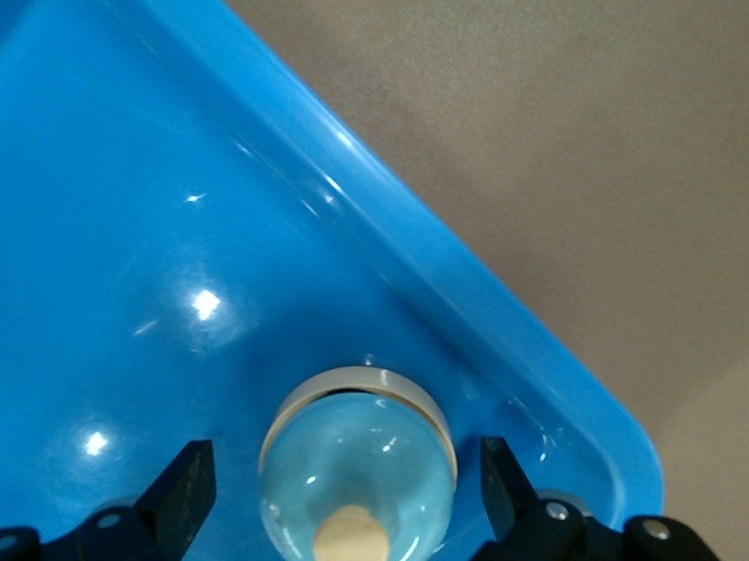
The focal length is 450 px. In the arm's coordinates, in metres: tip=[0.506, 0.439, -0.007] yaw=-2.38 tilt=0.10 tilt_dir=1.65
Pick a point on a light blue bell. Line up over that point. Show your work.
Light blue bell: at (357, 472)
Going straight down, the gripper lands at: (347, 447)
Error right in the image ≈ 0.008 m
Error up in the image ≈ 0.016 m (measured parallel to the ground, though from here the point appears below the landing spot)
Image right, in the arm's axes = (cos(yaw), sin(yaw)) = (cos(-2.38), sin(-2.38)) = (-0.724, -0.690)
Image up, in the arm's axes = (-sin(yaw), cos(yaw)) = (0.690, -0.724)
Move = error right * image right + error up * image up = 0.008 * (-0.724, -0.690) + 0.016 * (0.690, -0.724) = (0.005, -0.017) m
Goal = tip + move = (0.506, 0.439) + (0.005, -0.017) = (0.511, 0.422) m
Distance to move = sqrt(0.005^2 + (-0.017)^2) = 0.018 m
Lined up before the move (within 0.02 m)? 0.018 < 0.02, so yes
